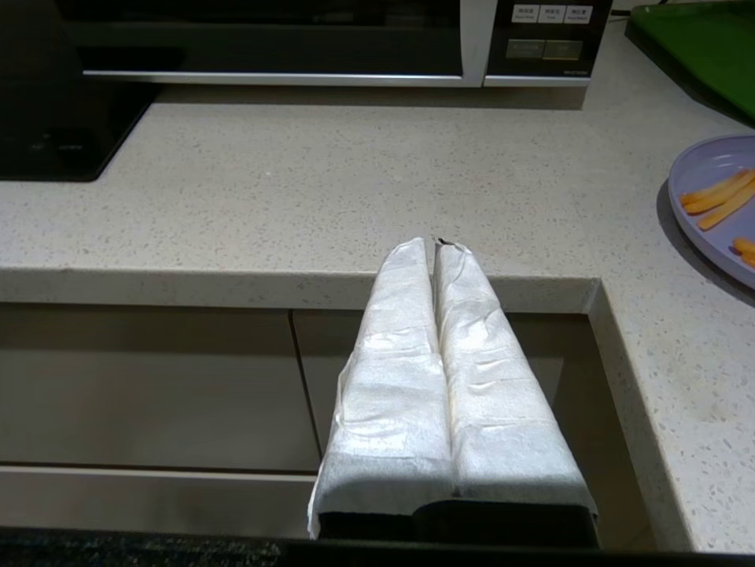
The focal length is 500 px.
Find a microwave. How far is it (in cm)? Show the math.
Position in the image: (215, 42)
Edge pixels: (72, 43), (599, 43)
Span in the image = 599 - 72 = 527 px
Physical span ~ 47.6 cm
Distance = focal length * physical span / span in the image = 500 * 47.6 / 527 = 45.2 cm
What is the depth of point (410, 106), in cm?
46.2
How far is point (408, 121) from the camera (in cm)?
44.2
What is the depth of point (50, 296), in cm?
37.0
